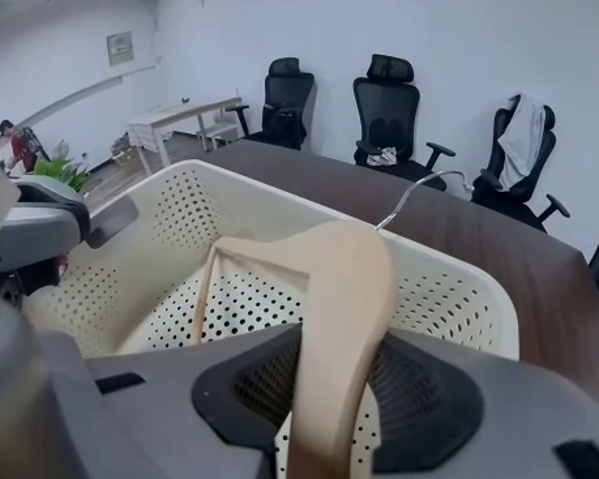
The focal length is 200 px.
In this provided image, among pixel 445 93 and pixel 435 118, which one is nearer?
pixel 445 93

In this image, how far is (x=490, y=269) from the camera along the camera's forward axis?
0.237 meters

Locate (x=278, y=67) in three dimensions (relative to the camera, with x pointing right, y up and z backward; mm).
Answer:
(-261, 1534, -1448)

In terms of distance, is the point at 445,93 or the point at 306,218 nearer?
the point at 306,218

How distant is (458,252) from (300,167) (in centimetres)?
42.4

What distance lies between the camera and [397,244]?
12.0 cm

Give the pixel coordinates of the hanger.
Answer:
(341, 278)

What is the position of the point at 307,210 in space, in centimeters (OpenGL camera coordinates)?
(0.6, 2.3, -15.5)

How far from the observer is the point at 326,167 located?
1.652 ft

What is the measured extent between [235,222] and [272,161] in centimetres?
36.3

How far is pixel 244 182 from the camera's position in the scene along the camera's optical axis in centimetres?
18.5

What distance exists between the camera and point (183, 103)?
199.4 centimetres

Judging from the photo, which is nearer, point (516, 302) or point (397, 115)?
point (516, 302)

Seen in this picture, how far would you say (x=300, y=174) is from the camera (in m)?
0.487

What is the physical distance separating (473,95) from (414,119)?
18.31 inches

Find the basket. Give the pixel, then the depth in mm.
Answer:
(448, 262), 102 mm

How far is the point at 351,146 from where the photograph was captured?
1683 mm

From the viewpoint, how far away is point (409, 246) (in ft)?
0.377

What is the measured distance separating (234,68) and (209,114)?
2.677 ft
